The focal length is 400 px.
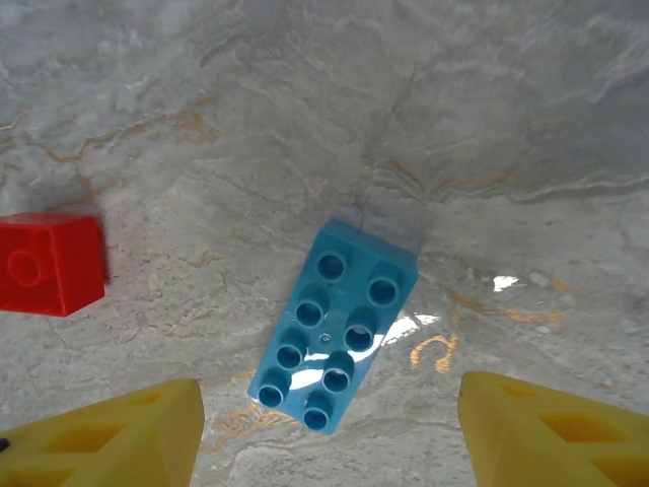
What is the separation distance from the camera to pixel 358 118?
12.3 cm

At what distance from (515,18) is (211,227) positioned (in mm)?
114

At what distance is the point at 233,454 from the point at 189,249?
88mm

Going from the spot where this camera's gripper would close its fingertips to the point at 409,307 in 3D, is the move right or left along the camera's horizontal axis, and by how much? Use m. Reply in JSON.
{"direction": "right", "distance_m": 0.027}

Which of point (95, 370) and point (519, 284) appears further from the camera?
point (95, 370)

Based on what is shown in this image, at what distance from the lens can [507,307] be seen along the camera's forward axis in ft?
0.420

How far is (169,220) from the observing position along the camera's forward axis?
14.3 cm

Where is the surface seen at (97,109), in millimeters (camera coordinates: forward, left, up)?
(138, 80, 47)

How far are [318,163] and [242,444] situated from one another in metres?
0.117

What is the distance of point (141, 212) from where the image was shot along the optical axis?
14.4cm

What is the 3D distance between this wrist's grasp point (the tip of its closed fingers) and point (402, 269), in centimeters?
4.0

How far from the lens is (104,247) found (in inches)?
5.92

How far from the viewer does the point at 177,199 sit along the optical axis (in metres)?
0.140

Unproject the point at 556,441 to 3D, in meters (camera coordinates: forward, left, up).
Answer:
(0.060, -0.035, -0.030)

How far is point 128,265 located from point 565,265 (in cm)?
15.2

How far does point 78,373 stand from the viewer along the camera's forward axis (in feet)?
0.551

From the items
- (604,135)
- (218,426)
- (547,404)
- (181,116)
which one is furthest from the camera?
(218,426)

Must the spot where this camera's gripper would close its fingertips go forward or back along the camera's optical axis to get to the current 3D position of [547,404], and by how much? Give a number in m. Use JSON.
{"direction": "back", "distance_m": 0.021}

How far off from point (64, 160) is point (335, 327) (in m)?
0.117

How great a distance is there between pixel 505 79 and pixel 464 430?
9.5 cm

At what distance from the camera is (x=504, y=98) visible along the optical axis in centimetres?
11.4

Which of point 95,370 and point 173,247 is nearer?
point 173,247

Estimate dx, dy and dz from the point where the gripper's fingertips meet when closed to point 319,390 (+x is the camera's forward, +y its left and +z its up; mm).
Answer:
(34, 3, -12)

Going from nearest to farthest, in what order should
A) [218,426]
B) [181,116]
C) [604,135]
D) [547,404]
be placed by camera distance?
1. [547,404]
2. [604,135]
3. [181,116]
4. [218,426]

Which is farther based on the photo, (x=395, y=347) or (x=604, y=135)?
(x=395, y=347)

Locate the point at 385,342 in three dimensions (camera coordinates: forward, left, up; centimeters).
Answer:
(13.9, -2.1, -3.4)

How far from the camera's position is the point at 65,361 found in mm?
168
